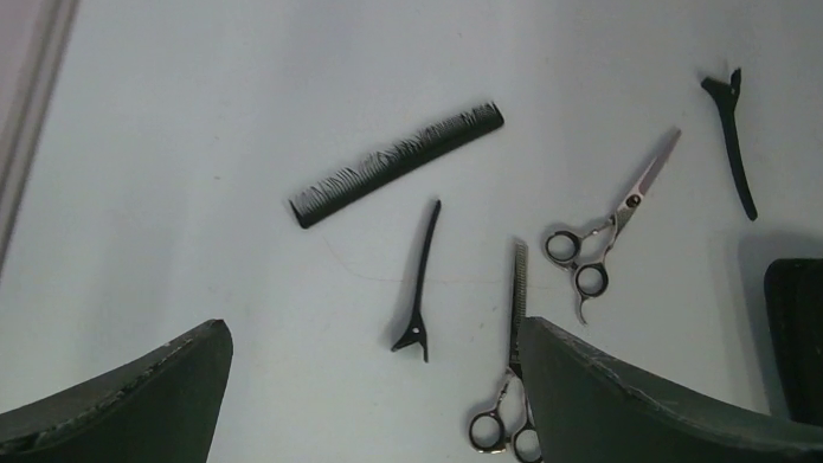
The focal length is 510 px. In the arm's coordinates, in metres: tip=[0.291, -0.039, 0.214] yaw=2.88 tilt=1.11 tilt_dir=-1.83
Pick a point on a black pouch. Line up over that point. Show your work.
Black pouch: pixel (818, 289)
Spot straight below the gripper: (378, 366)
Gap right in the picture: about 0.299 m
Gap up in the picture: about 0.047 m
Picture right, in the arm's axes = (cos(yaw), sin(yaw)) = (cos(2.88), sin(2.88)) = (-0.966, 0.259)
Picture up, in the arm's axes = (-sin(yaw), cos(yaw)) = (-0.259, -0.966)
Move = gap right * picture right + gap up * picture up = 0.299 * (-0.966, 0.259) + 0.047 * (-0.259, -0.966) = (-0.301, 0.032) m
New position = tip + move = (0.291, -0.039) + (-0.301, 0.032) = (-0.010, -0.007) m
Distance to move = sqrt((-0.301)^2 + 0.032^2) = 0.303 m
Lined up already (within 0.02 m)? 0.303 >= 0.02, so no
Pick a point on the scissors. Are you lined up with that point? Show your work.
Scissors: pixel (589, 271)
Spot straight below the gripper: (378, 366)
Gap right in the picture: about 0.150 m
Gap up in the picture: about 0.065 m
Picture right, in the arm's axes = (cos(yaw), sin(yaw)) = (cos(2.88), sin(2.88)) = (-0.966, 0.259)
Picture up, in the arm's axes = (-sin(yaw), cos(yaw)) = (-0.259, -0.966)
Move = gap right * picture right + gap up * picture up = 0.150 * (-0.966, 0.259) + 0.065 * (-0.259, -0.966) = (-0.162, -0.024) m
New position = tip + move = (0.291, -0.039) + (-0.162, -0.024) = (0.129, -0.063) m
Distance to move = sqrt((-0.162)^2 + (-0.024)^2) = 0.164 m
Lined up (within 0.02 m)? 0.164 >= 0.02, so no
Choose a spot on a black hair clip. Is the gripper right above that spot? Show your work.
Black hair clip: pixel (724, 92)
Spot straight below the gripper: (378, 366)
Gap right in the picture: about 0.265 m
Gap up in the picture: about 0.201 m
Picture right, in the arm's axes = (cos(yaw), sin(yaw)) = (cos(2.88), sin(2.88)) = (-0.966, 0.259)
Picture up, in the arm's axes = (-sin(yaw), cos(yaw)) = (-0.259, -0.966)
Move = gap right * picture right + gap up * picture up = 0.265 * (-0.966, 0.259) + 0.201 * (-0.259, -0.966) = (-0.308, -0.126) m
New position = tip + move = (0.291, -0.039) + (-0.308, -0.126) = (-0.017, -0.165) m
Distance to move = sqrt((-0.308)^2 + (-0.126)^2) = 0.333 m
Lined up (within 0.02 m)? 0.333 >= 0.02, so no
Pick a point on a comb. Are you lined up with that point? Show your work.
Comb: pixel (327, 197)
Spot straight below the gripper: (378, 366)
Gap right in the picture: about -0.036 m
Gap up in the picture: about 0.121 m
Picture right, in the arm's axes = (cos(yaw), sin(yaw)) = (cos(2.88), sin(2.88)) = (-0.966, 0.259)
Picture up, in the arm's axes = (-sin(yaw), cos(yaw)) = (-0.259, -0.966)
Move = gap right * picture right + gap up * picture up = -0.036 * (-0.966, 0.259) + 0.121 * (-0.259, -0.966) = (0.003, -0.126) m
New position = tip + move = (0.291, -0.039) + (0.003, -0.126) = (0.294, -0.165) m
Distance to move = sqrt(0.003^2 + (-0.126)^2) = 0.126 m
Lined up (within 0.02 m)? 0.126 >= 0.02, so no
